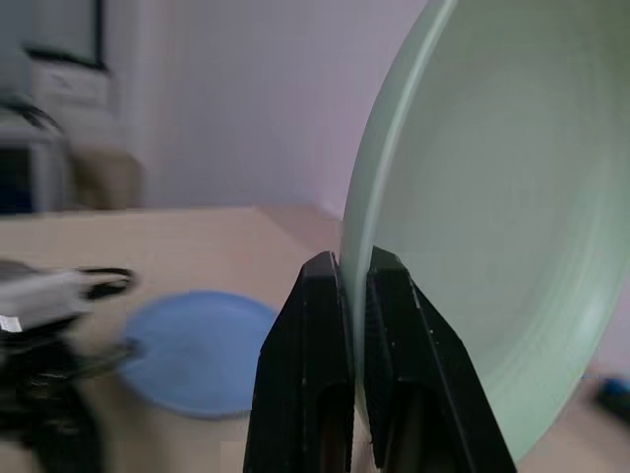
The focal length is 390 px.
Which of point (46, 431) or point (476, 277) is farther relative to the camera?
point (46, 431)

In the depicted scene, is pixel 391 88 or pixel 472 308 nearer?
pixel 391 88

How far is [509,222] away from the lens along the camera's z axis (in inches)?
5.81

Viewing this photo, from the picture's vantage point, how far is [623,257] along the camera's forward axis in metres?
0.175

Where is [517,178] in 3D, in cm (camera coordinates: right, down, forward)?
(7.6, -2.1, 14.2)

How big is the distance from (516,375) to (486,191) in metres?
0.089

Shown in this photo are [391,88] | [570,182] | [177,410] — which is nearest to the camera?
[391,88]

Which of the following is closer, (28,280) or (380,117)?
(380,117)

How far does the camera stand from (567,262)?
0.176 metres

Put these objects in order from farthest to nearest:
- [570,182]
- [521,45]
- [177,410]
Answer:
[177,410] → [570,182] → [521,45]

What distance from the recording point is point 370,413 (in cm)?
7.0

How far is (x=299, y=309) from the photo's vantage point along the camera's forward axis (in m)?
0.069

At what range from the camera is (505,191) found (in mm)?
140

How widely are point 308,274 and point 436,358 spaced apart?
27 mm

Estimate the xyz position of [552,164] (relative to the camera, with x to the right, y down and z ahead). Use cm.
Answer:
(9.7, -2.9, 15.4)

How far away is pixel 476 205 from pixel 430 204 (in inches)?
1.02

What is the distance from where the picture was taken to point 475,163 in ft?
0.403

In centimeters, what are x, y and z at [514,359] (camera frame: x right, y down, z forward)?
(9.0, 5.4, 16.9)

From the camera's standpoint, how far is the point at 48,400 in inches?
8.64

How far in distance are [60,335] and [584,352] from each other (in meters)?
0.279

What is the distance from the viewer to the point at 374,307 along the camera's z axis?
70 millimetres

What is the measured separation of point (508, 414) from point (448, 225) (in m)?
0.094

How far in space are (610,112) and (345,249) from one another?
14.4 centimetres
